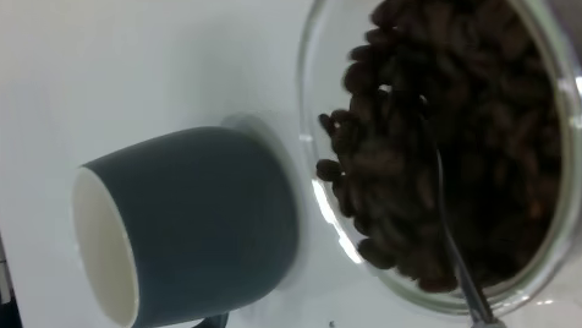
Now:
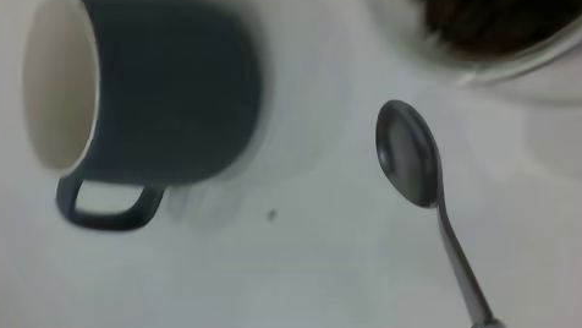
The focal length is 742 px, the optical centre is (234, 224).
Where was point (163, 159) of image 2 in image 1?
[212, 295]
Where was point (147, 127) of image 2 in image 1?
[187, 277]
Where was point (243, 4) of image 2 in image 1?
[261, 124]
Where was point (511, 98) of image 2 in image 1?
hidden
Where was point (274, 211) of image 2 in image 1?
[332, 321]
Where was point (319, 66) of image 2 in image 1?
hidden
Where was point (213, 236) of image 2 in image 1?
out of view
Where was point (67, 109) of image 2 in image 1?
[116, 262]
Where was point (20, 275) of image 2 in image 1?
out of view
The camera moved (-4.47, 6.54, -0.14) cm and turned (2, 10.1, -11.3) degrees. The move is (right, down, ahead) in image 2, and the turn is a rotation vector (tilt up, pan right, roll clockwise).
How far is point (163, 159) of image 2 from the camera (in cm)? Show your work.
Same point in image 1: (212, 295)
Lens distortion: small
Corrected for the turn = (212, 295) rotated by (-2, -10.1, 11.3) degrees = (63, 304)
Parallax in y = 304 - 159 = 145 px
Pixels from centre = 304 - 224 = 80 px
Depth = (focal length * move down - pixels from centre * move ahead) / parallax = (742 * 6.54 - 80 * (-0.14)) / 145 = (4852.68 - (-11.2)) / 145 = 4863.88 / 145 = 33.5 cm
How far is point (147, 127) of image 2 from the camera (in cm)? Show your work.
Same point in image 1: (187, 277)
Lens distortion: small
Corrected for the turn = (187, 277) rotated by (-2, -10.1, 11.3) degrees = (41, 281)
Parallax in y = 281 - 127 = 154 px
Pixels from centre = 281 - 224 = 57 px
Depth = (focal length * move down - pixels from centre * move ahead) / parallax = (742 * 6.54 - 57 * (-0.14)) / 154 = (4852.68 - (-7.98)) / 154 = 4860.66 / 154 = 31.6 cm
